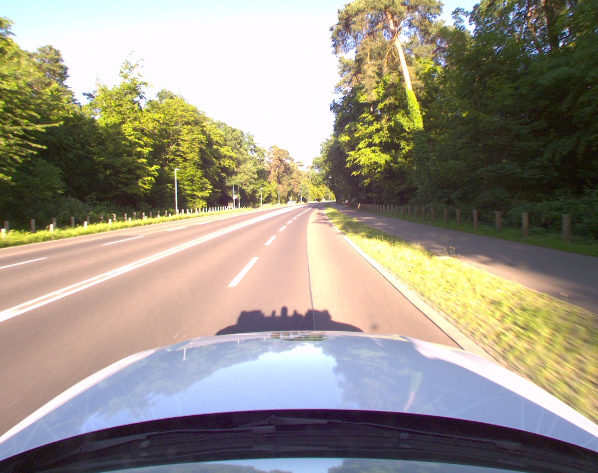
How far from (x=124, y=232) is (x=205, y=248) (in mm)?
7767

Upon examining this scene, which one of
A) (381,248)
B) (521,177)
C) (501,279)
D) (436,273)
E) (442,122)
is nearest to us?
(501,279)

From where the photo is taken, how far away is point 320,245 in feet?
38.2

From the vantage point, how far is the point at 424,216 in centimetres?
2071

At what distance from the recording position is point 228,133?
216 feet

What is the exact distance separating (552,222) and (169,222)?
2214 cm

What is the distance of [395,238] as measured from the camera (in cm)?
1236

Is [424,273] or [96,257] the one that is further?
[96,257]

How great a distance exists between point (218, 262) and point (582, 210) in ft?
34.5

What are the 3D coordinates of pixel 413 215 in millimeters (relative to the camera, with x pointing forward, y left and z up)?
(24854, -8271, 1581)

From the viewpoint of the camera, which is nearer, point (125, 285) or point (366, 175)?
point (125, 285)

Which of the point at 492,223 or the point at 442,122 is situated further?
the point at 442,122

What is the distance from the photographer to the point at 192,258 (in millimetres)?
9348

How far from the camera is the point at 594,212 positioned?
30.8 feet

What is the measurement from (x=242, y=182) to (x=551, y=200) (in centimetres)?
6513

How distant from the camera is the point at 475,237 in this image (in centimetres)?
1217

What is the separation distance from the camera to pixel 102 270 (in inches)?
305

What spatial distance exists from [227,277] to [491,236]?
9.77m

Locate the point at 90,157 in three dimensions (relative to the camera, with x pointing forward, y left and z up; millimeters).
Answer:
(31799, 19971, 7442)

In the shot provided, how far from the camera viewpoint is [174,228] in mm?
19489

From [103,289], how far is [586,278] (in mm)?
8390

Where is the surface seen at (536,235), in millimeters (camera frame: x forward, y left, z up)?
(10877, -7424, 49)

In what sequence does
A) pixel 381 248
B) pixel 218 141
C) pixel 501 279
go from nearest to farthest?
pixel 501 279 < pixel 381 248 < pixel 218 141
